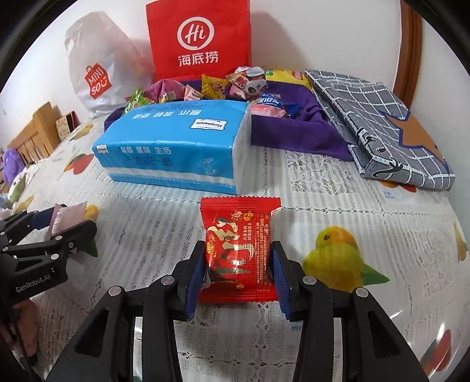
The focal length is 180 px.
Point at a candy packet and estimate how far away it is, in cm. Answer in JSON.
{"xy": [238, 250], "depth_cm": 10.4}
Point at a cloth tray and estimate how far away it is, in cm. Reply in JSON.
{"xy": [293, 132], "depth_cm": 18.7}
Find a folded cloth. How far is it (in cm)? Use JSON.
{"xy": [382, 123], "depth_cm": 23.4}
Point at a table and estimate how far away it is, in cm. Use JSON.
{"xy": [382, 235], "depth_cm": 12.6}
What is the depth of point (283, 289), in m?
0.077
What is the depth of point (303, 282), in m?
0.076
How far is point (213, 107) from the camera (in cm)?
14.8
